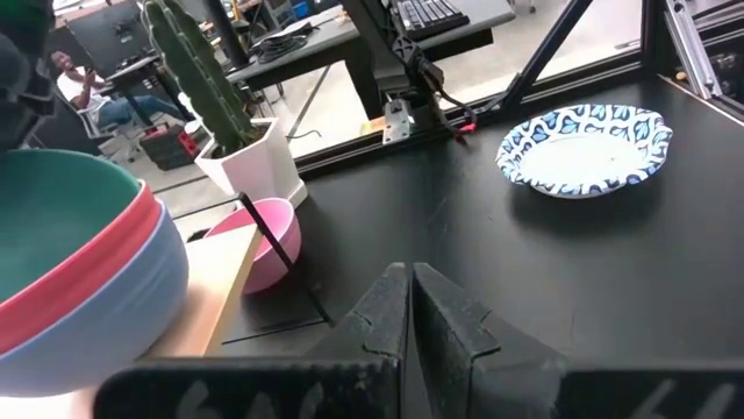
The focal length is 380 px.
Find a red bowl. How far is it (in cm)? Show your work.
Position in the image: (71, 283)
Edge pixels: (65, 259), (94, 293)
Size in pixels = √((94 - 65)² + (293 - 259)²) = 45 px
Actual size ≈ 2.3 cm
Depth = focal length · actual size / size in pixels = 380 · 2.3 / 45 = 19.4 cm
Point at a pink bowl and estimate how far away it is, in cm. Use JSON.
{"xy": [274, 208], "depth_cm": 55.4}
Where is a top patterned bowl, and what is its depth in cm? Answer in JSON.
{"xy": [587, 149], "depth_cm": 49.2}
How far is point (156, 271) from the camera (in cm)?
23.3
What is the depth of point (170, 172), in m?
3.888
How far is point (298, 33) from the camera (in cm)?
119.2
